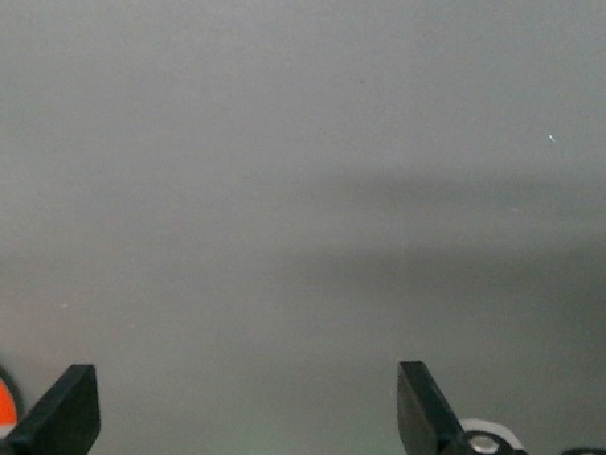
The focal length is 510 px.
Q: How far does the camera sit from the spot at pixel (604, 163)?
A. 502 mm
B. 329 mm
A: A.
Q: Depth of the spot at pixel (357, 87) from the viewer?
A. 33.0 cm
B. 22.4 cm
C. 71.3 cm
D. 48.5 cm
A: D.
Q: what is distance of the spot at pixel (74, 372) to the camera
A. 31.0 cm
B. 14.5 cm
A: B.
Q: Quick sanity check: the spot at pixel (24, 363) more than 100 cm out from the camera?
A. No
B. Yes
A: A.
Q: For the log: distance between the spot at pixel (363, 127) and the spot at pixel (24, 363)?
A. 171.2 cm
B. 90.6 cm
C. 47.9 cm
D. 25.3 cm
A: C.
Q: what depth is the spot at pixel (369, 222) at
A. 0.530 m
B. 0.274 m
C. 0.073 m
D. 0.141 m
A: A.
